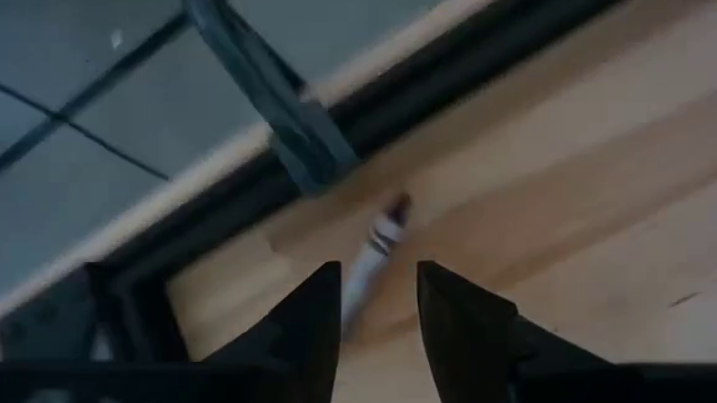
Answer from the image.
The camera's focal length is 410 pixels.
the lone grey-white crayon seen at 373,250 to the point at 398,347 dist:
1.5 in
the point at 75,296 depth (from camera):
6.7 in
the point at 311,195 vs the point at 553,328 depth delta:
1.3 in
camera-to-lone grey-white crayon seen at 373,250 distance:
6.1 in
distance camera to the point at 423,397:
5.6 in
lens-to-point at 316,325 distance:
2.7 in
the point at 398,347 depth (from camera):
5.8 in
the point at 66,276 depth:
6.8 in
